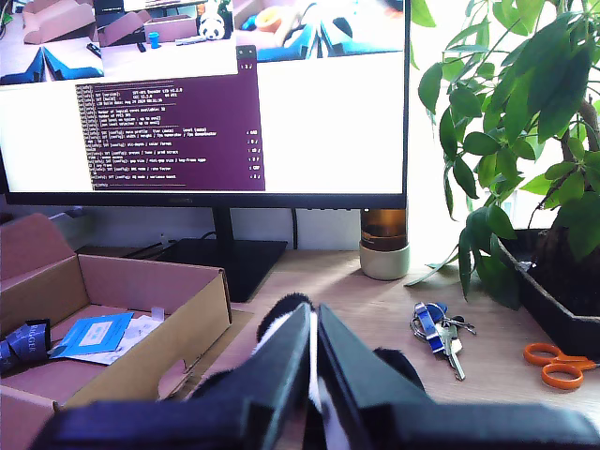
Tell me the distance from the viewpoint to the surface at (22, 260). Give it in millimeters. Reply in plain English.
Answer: From the lens, the surface at (22, 260) is about 555 mm away.
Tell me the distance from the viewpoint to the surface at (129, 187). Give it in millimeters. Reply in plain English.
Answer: From the lens, the surface at (129, 187) is about 557 mm away.
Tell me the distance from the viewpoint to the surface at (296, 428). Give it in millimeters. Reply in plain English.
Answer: From the lens, the surface at (296, 428) is about 99 mm away.
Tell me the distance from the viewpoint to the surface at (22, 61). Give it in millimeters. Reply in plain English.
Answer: From the lens, the surface at (22, 61) is about 540 mm away.
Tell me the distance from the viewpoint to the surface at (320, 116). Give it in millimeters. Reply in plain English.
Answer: From the lens, the surface at (320, 116) is about 468 mm away.
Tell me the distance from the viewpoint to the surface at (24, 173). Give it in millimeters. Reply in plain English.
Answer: From the lens, the surface at (24, 173) is about 596 mm away.
